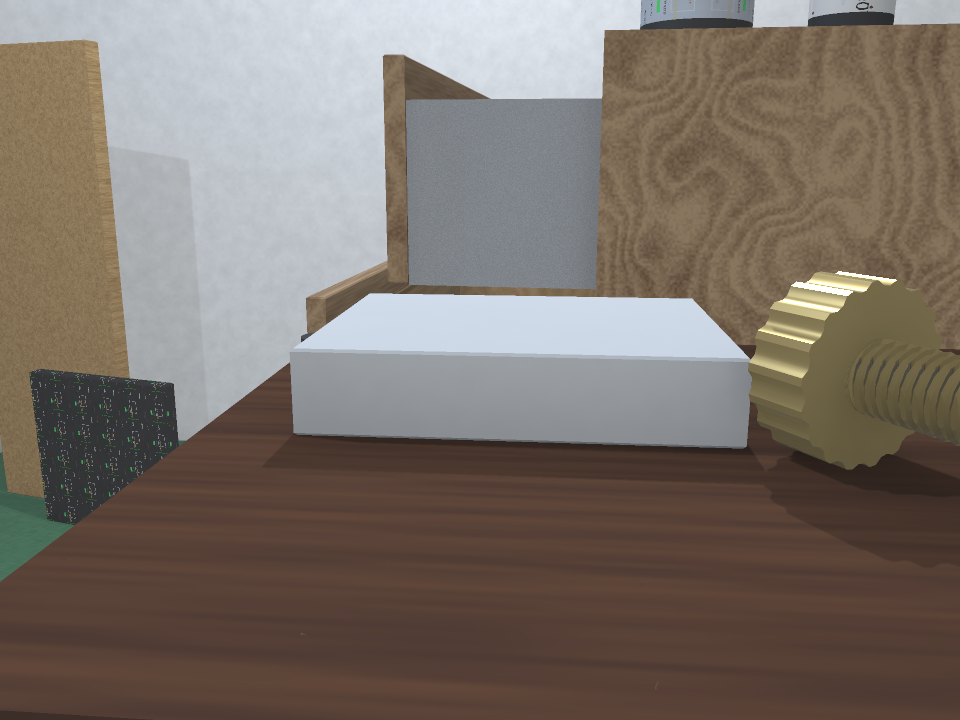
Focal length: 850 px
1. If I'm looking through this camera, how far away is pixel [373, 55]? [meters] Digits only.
3.39
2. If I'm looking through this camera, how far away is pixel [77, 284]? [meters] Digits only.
2.85
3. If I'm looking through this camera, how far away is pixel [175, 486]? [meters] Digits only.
0.20
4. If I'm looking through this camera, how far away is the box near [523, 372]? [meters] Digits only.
0.23
